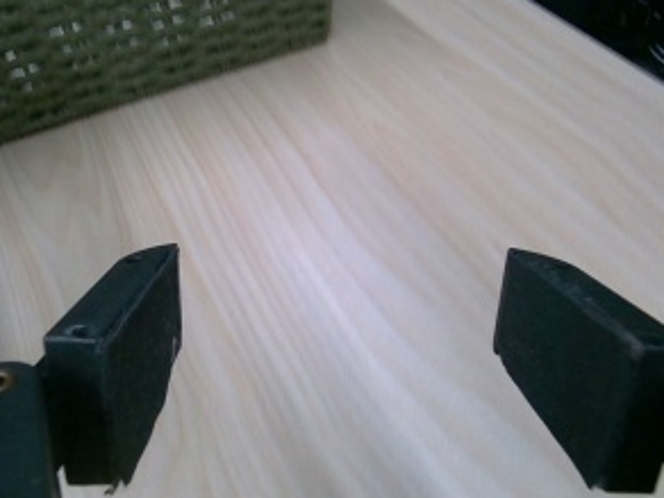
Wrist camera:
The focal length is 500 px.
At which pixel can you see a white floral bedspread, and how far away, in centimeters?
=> This photo doesn't show any white floral bedspread.
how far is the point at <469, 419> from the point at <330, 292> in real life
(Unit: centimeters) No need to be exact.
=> around 8 cm
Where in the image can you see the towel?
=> This photo doesn't show any towel.
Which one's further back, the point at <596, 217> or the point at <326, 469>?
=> the point at <596, 217>
